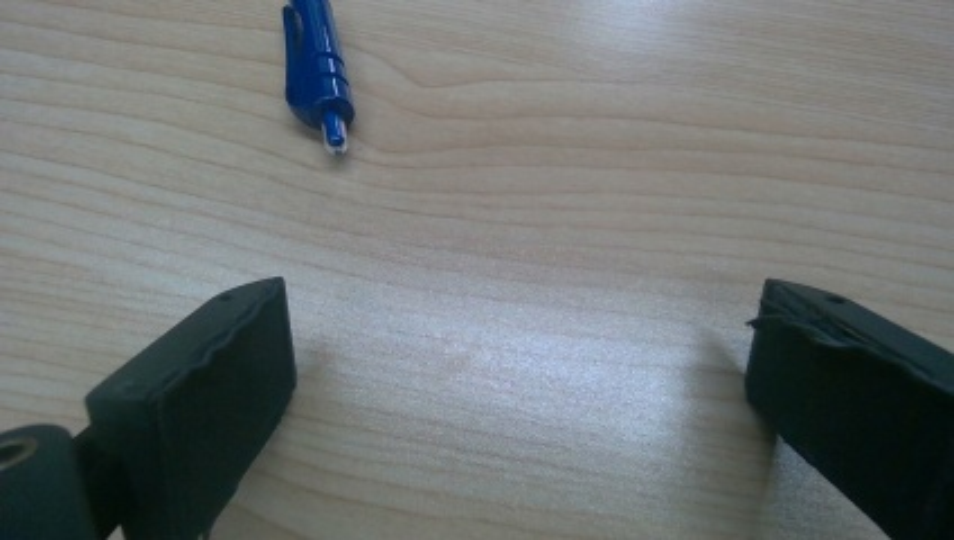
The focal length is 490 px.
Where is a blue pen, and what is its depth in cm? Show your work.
Position in the image: (316, 77)
Edges: (287, 83), (345, 71)
Span in pixels = sqrt((345 - 287)**2 + (83 - 71)**2) = 59 px
Real span ~ 1.5 cm
Distance = focal length * real span / span in pixels = 490 * 1.5 / 59 = 12.5 cm
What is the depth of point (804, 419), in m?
0.07
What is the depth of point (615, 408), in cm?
9.7
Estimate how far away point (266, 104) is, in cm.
13.2
